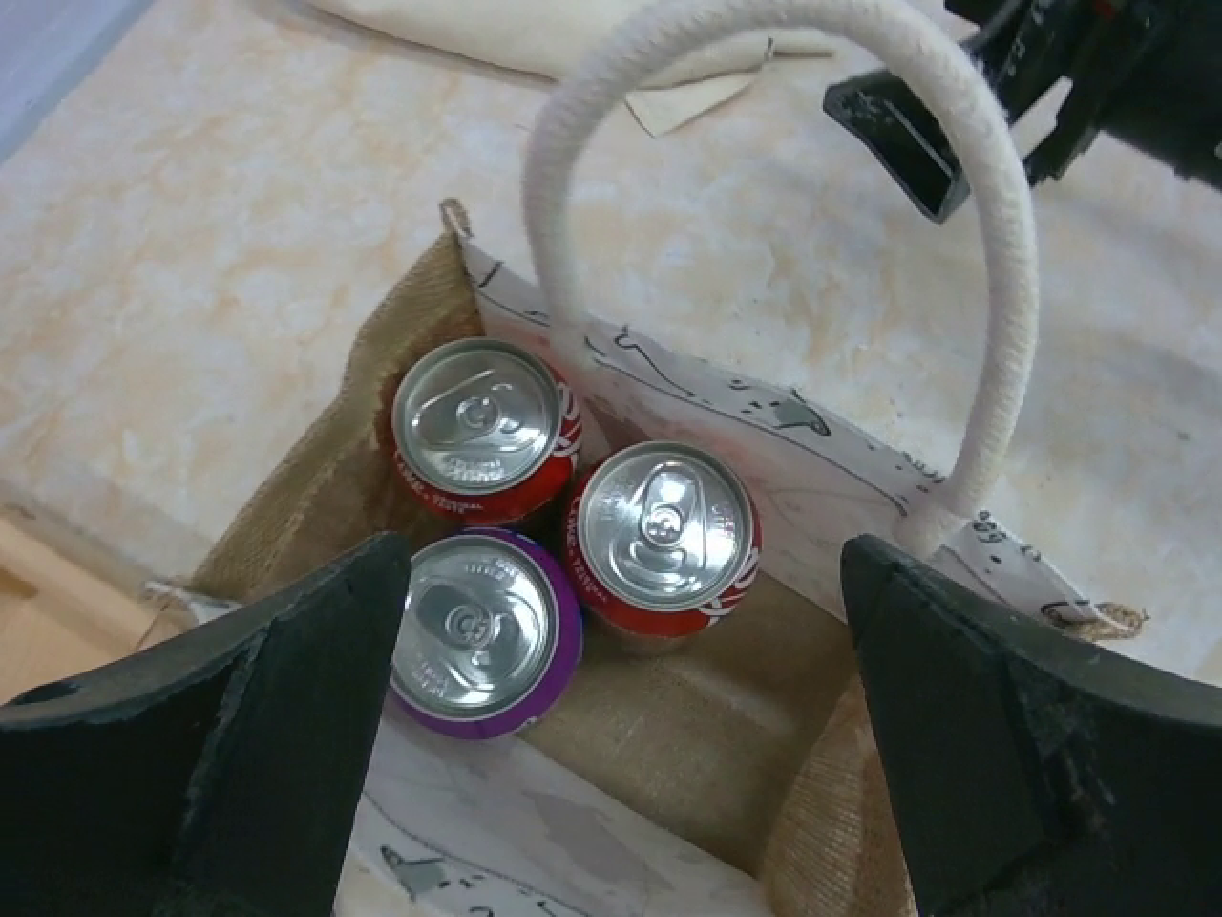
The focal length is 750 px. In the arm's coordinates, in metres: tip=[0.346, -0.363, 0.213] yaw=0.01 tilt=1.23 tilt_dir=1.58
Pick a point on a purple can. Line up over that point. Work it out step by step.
Purple can: at (482, 625)
Spot straight below the gripper: (635, 618)
Gap right in the image ≈ -0.045 m
Gap up in the image ≈ -0.004 m
Image right, in the arm's axes = (cos(yaw), sin(yaw)) = (cos(0.01), sin(0.01)) = (1.000, 0.010)
Image up, in the arm's axes = (-sin(yaw), cos(yaw)) = (-0.010, 1.000)
Move = gap right · image right + gap up · image up = -0.045 · (1.000, 0.010) + (-0.004) · (-0.010, 1.000) = (-0.045, -0.004) m
Target = tip + move = (0.346, -0.363) + (-0.045, -0.004) = (0.301, -0.367) m
Distance to move = √((-0.045)² + (-0.004)²) = 0.045 m
Lined up to begin with (within 0.02 m)? 0.045 ≥ 0.02, so no
